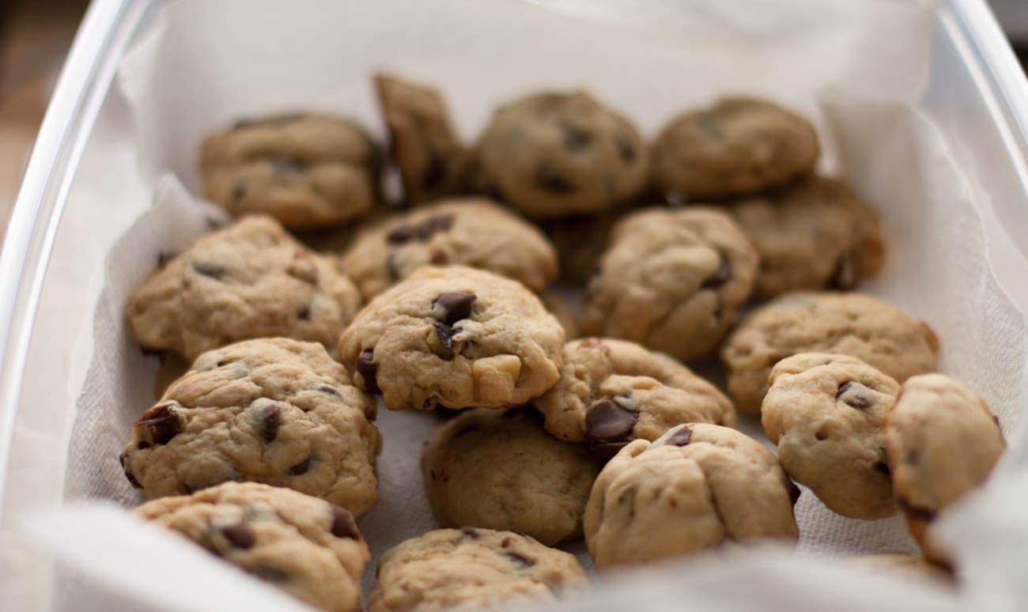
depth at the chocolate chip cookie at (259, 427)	0.31 m.
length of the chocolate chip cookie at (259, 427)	0.05 m.
